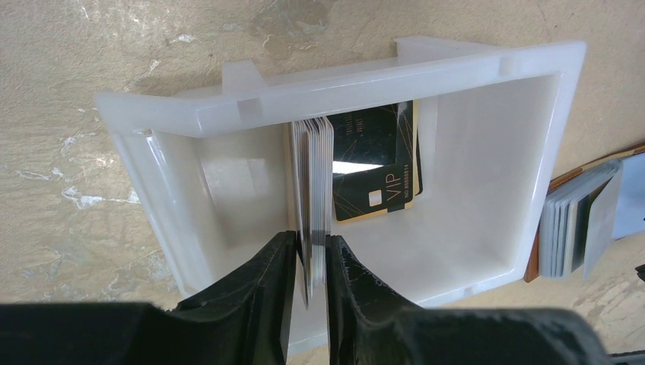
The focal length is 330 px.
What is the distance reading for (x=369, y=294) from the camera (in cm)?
7.9

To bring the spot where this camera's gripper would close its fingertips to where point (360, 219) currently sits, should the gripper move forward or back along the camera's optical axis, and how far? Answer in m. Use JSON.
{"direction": "forward", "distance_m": 0.063}

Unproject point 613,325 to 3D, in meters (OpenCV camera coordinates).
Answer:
(0.369, 0.181, 0.418)

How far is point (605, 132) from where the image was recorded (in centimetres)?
25.6

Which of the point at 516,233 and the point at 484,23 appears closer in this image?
the point at 516,233

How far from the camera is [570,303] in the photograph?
0.362 m

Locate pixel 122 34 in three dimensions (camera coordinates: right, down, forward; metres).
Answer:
(-0.091, -0.067, 0.144)

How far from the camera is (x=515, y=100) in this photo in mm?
143

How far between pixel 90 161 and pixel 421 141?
0.187 metres

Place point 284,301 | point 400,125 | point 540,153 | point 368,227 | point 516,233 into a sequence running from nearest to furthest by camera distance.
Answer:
1. point 284,301
2. point 540,153
3. point 516,233
4. point 400,125
5. point 368,227

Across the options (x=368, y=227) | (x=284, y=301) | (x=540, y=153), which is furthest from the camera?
(x=368, y=227)

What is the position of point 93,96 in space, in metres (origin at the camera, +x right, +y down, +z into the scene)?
(-0.109, -0.042, 0.151)

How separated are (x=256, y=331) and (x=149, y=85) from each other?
0.455 feet

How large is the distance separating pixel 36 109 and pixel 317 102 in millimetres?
139

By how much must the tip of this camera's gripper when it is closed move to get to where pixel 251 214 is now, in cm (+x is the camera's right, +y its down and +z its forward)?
(-3.9, -0.6, 5.3)

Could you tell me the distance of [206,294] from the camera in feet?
0.258

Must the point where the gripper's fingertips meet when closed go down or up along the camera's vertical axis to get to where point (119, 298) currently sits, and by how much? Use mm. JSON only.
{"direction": "down", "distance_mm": 47}

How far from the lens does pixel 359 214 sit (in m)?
0.205

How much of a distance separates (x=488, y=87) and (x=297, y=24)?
0.098 m

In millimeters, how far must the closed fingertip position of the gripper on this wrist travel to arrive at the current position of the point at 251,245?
77

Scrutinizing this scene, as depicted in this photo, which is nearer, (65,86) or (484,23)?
(65,86)

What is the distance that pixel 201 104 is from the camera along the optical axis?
0.091 meters

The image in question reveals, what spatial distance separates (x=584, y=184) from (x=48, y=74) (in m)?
0.349

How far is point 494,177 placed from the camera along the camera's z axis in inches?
6.63

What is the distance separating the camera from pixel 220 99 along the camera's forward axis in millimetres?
91

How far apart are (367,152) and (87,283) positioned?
183 millimetres
